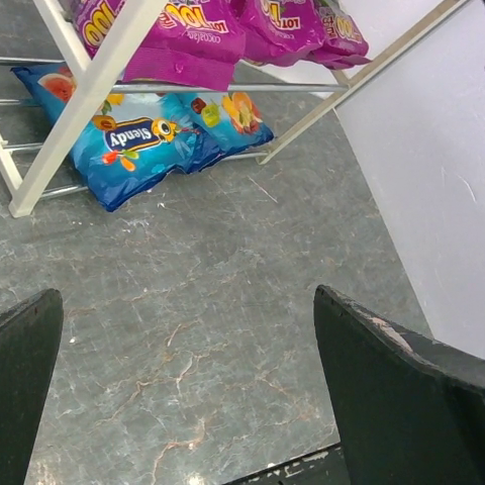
Input: Quick one: fingertip distance to the magenta bag @ <281, 22>?
A) 38 cm
B) 58 cm
Output: A)
